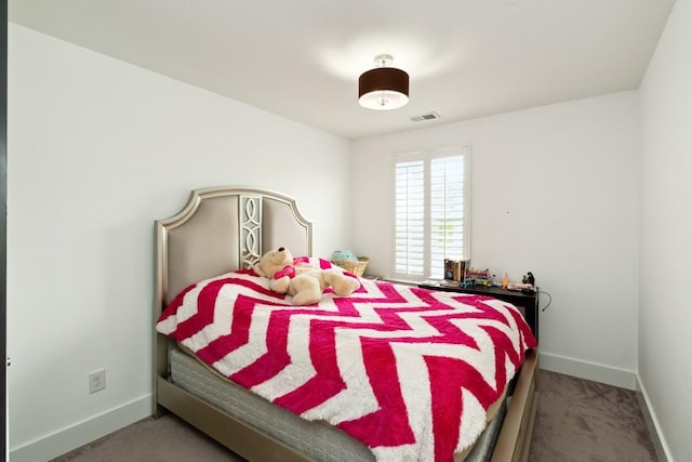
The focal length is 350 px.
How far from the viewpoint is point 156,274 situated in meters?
2.32

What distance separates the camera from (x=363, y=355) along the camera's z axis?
1.46 m

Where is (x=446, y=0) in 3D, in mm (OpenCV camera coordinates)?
(463, -1065, 1605)

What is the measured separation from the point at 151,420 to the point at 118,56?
2.35 metres

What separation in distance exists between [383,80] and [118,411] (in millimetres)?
2615

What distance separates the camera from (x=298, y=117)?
3379mm

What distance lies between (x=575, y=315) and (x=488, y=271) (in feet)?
2.55

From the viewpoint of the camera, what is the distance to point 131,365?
2287 millimetres

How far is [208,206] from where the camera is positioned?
2.58 meters

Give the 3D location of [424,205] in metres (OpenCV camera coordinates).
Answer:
(0.84, -0.28, 3.73)

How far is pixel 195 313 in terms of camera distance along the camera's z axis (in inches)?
84.5

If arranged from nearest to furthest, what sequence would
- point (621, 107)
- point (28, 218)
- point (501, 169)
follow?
1. point (28, 218)
2. point (621, 107)
3. point (501, 169)

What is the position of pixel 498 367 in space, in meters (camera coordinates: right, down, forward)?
(0.70, 0.62, 1.59)

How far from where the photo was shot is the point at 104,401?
84.7 inches

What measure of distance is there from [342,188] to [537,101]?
2157 mm

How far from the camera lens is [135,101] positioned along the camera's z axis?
2.28 meters

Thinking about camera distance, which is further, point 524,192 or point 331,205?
point 331,205

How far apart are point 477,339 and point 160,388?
2049mm

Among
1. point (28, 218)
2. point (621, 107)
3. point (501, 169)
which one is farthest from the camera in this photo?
point (501, 169)

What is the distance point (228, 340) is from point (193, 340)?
31 centimetres

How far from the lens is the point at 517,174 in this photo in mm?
3217

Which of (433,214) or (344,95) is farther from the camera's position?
(433,214)
